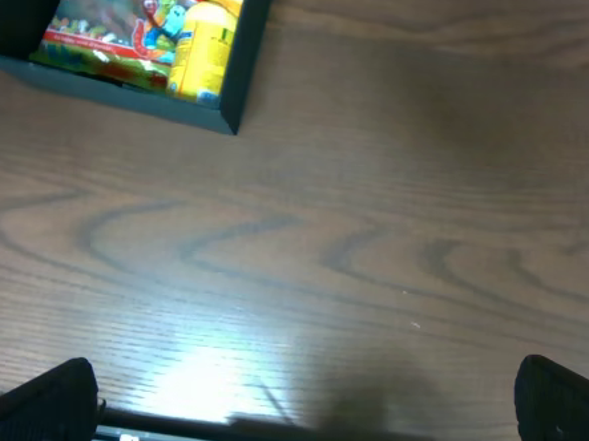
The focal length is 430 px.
Relative to the jaws and in their own frame, the box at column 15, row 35 is 10.0 in left, 2.9 in up and 13.5 in forward.
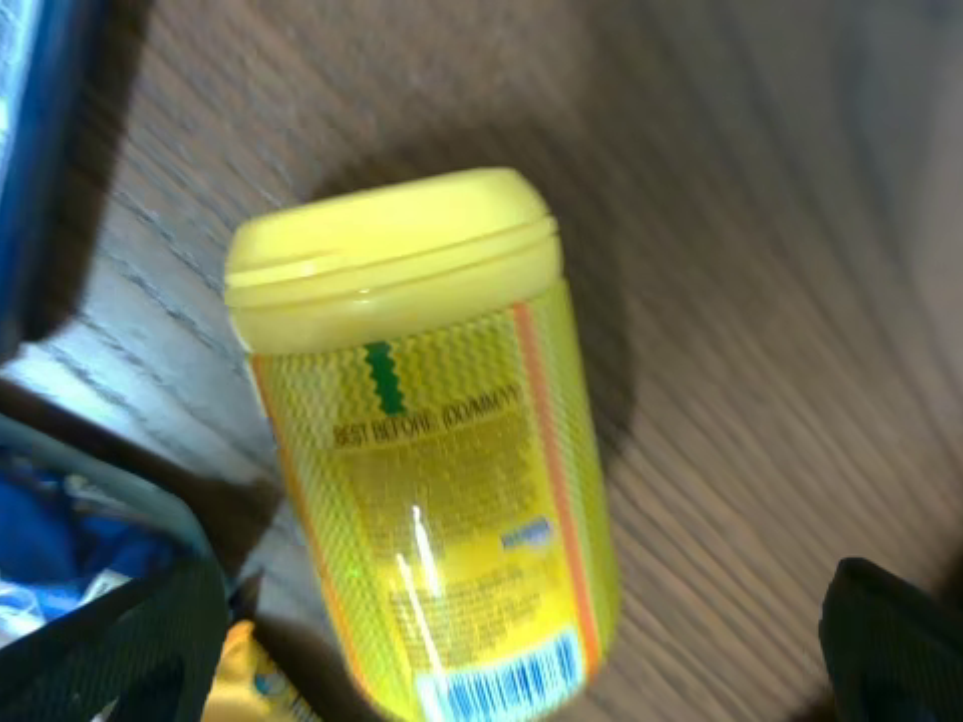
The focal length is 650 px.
Relative to the jaws and in their own frame, the lid is 0.8 in left, 1.9 in up and 0.7 in forward.
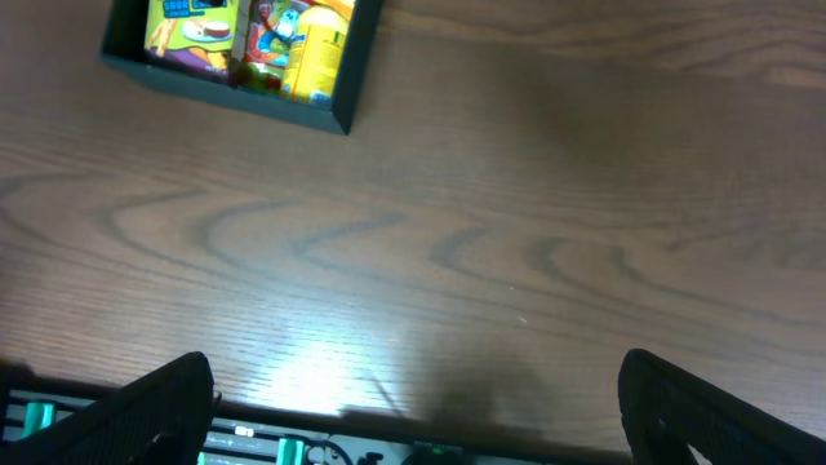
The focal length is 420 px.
Relative to the jaws and in their own frame, the box at column 171, row 78 is 8.1 in left, 1.7 in up and 12.0 in forward.
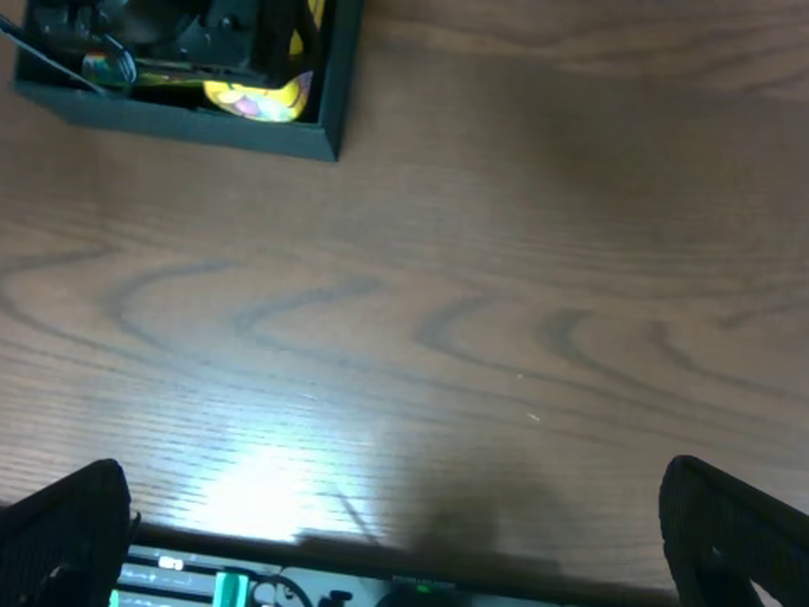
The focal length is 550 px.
Relative to the jaws and in their own frame, the box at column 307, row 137 is 2.1 in left, 0.8 in up and 12.0 in forward.
